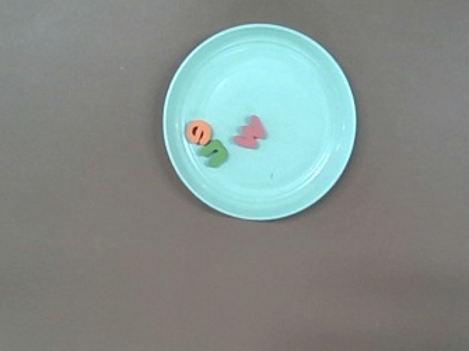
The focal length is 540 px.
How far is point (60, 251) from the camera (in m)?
0.611
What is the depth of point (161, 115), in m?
0.579
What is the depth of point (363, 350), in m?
0.642
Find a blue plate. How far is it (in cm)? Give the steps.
Position in the image: (268, 73)
Edge pixels: (259, 24), (259, 220)
Apparent size = 220 - 24 = 196 px
Actual size ~ 20.0 cm
Depth = focal length * actual size / apparent size = 540 * 20.0 / 196 = 55.1 cm
